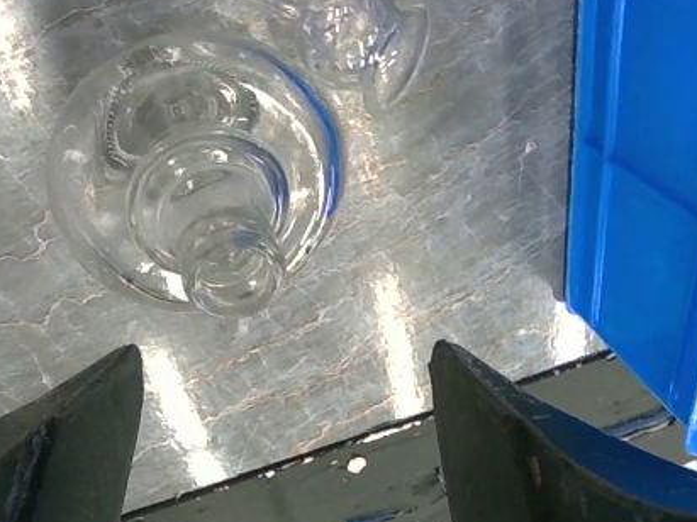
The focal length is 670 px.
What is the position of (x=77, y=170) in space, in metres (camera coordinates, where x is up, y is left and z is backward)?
(0.029, 0.086, -0.204)

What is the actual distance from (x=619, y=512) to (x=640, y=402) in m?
0.330

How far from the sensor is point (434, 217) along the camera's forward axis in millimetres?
260

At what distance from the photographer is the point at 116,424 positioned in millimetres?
124

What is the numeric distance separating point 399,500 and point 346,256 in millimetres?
158

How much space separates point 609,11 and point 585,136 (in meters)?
0.047

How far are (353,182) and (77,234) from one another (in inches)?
3.82

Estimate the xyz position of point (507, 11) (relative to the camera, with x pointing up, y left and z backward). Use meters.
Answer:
(0.082, -0.052, -0.224)

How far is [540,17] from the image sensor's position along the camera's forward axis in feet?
0.752

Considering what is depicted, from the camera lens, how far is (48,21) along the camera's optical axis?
0.181m

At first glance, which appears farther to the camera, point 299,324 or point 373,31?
point 299,324

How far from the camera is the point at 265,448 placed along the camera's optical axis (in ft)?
0.983

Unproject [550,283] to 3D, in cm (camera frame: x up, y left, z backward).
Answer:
(-1.0, -8.7, -29.8)

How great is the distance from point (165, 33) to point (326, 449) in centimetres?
20.1

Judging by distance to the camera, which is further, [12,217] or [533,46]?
[533,46]

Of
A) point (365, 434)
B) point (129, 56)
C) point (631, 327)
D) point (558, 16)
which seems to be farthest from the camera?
point (365, 434)

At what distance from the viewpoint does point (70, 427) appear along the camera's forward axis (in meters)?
0.099

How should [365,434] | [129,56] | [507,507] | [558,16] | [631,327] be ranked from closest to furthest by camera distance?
[507,507] < [129,56] < [558,16] < [631,327] < [365,434]

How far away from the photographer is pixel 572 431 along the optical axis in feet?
0.321

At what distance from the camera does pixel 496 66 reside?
0.767 feet

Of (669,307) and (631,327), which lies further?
(631,327)

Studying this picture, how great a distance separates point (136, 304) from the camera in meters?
0.239

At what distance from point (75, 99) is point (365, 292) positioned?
131 millimetres
